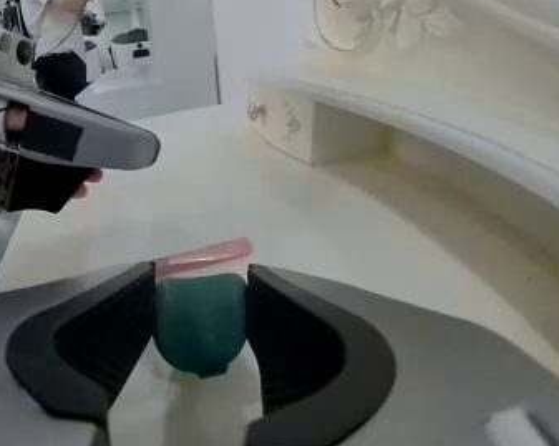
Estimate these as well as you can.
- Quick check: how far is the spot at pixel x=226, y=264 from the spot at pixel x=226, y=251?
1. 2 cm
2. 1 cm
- 2.
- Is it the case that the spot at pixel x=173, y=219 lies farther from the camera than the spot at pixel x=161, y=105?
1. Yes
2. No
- 2.
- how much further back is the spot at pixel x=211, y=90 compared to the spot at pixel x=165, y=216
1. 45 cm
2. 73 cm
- 2.
